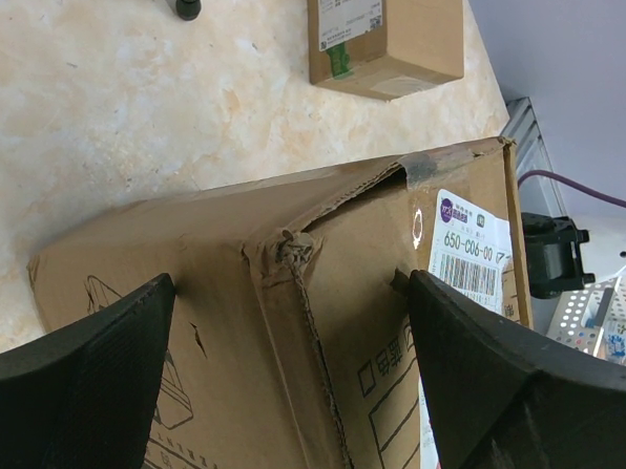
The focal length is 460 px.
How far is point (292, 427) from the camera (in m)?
0.13
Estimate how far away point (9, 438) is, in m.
0.06
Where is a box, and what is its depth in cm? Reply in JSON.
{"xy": [385, 50], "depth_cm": 36.8}
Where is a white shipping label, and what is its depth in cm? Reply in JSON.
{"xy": [349, 0], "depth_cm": 39.5}
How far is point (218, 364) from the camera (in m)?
0.15
